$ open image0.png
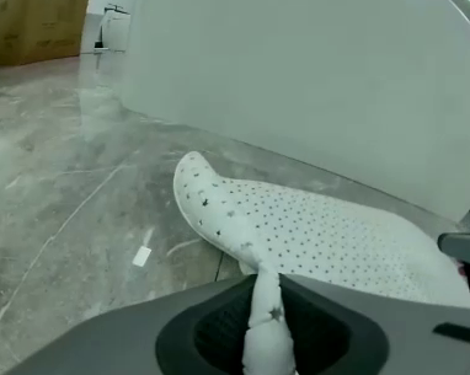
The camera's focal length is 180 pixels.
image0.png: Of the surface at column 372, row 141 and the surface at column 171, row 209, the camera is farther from the surface at column 372, row 141.
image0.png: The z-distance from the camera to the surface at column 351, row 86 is 31.9cm.
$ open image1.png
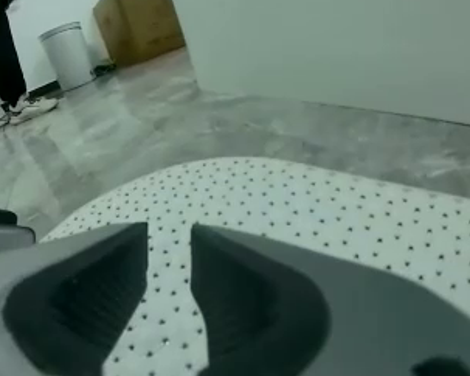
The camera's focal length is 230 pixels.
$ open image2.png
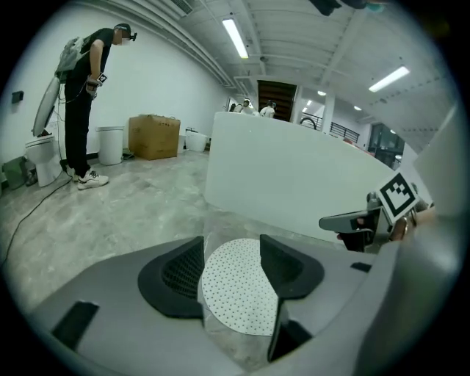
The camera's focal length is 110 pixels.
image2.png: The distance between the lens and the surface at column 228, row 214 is 64.2cm.
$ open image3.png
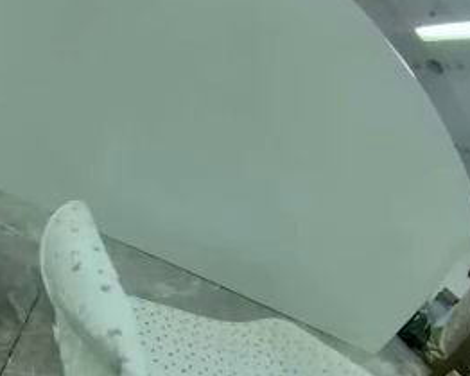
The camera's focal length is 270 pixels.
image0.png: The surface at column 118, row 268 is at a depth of 14.6cm.
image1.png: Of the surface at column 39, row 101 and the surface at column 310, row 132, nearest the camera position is the surface at column 310, row 132.
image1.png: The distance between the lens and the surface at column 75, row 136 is 48.9cm.
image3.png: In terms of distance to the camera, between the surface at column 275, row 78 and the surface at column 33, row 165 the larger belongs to the surface at column 275, row 78.
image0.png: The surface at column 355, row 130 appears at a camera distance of 37.1cm.
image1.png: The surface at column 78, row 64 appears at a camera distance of 123.5cm.
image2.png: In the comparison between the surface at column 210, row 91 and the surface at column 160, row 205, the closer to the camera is the surface at column 160, row 205.
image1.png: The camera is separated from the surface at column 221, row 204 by 23.7cm.
